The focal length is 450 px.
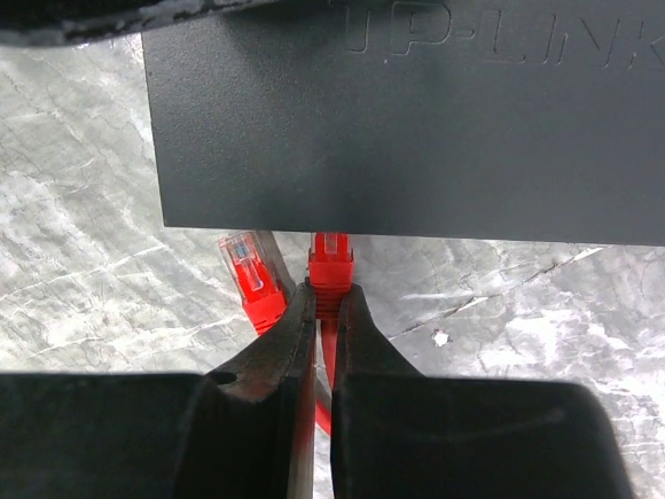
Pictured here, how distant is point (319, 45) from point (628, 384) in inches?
6.62

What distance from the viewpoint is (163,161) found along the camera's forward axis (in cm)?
11.0

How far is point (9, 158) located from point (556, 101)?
0.495 feet

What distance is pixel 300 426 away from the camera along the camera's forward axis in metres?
0.073

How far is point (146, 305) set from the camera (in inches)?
6.08

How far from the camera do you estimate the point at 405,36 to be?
0.318ft

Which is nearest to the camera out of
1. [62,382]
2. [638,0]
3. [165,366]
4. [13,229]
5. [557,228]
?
[62,382]

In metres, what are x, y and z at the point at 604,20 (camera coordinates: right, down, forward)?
(0.060, -0.051, 0.096)

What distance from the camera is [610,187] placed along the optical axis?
4.40 inches

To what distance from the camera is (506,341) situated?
0.161 meters

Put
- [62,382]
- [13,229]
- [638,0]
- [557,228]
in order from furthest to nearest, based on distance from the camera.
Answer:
[13,229] → [557,228] → [638,0] → [62,382]

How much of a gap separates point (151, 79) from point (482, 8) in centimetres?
7.5

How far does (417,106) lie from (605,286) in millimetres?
100

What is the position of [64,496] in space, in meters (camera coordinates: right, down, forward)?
(-0.017, 0.016, 0.030)

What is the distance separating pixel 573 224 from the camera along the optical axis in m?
0.117

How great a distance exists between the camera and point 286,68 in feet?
0.327

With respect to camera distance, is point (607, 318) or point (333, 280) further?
point (607, 318)

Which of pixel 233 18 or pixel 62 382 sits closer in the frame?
pixel 62 382

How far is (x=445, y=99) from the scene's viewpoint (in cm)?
10.2

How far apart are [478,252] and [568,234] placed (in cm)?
3.2

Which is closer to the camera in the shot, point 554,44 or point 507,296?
point 554,44

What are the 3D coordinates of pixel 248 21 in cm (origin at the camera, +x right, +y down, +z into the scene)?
(-1.8, -4.9, 9.6)

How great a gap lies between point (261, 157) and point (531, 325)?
0.112 m
